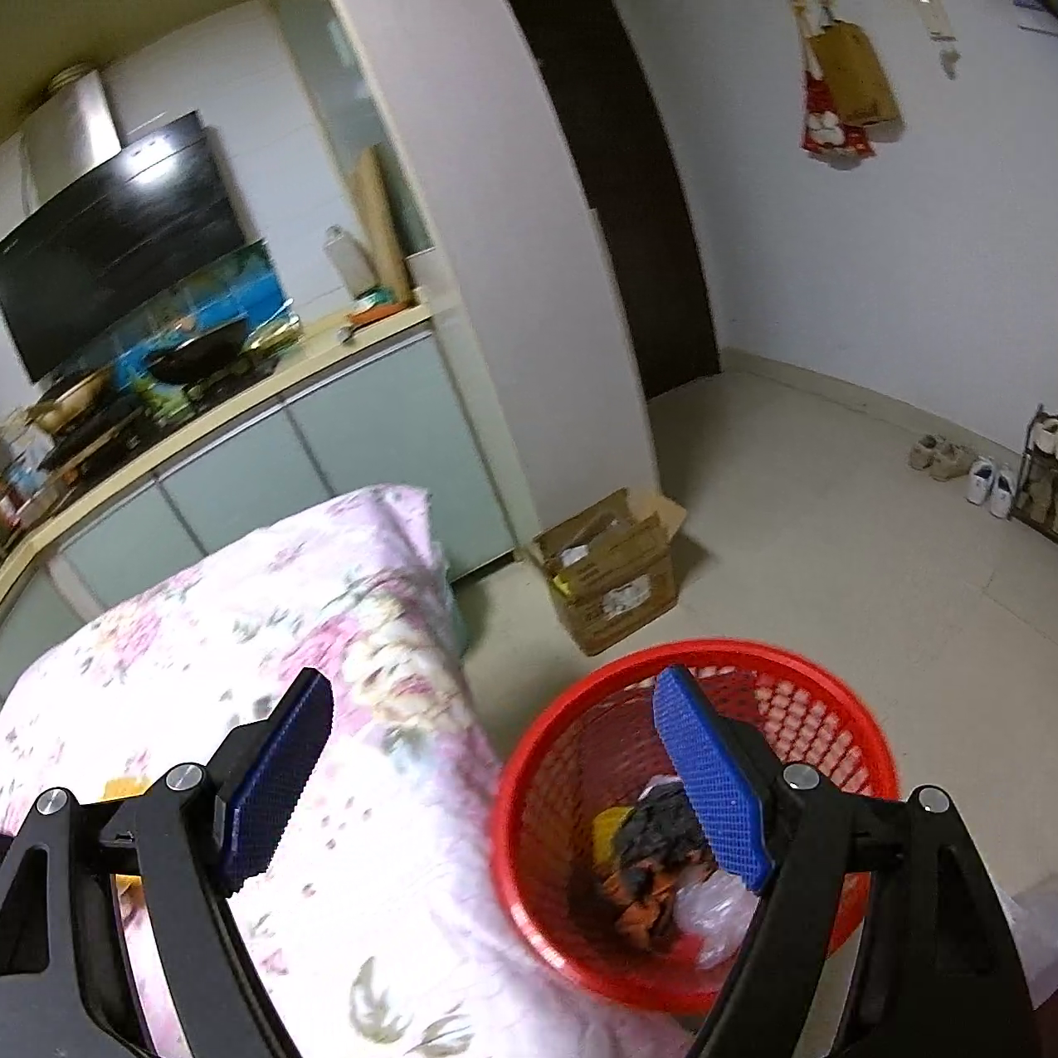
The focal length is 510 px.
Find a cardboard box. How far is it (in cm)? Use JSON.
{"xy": [606, 563], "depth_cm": 102.3}
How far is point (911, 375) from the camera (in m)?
1.23
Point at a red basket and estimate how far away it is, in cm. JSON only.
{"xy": [587, 758], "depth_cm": 29.0}
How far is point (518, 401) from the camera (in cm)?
96.4
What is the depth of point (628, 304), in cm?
187.4
